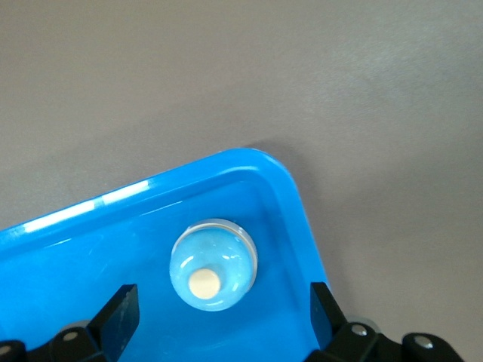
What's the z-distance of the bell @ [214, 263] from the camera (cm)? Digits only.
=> 18.8
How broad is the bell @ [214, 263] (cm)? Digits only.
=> 6.1
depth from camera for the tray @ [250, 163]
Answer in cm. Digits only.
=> 18.4
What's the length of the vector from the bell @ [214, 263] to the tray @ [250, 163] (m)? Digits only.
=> 0.068
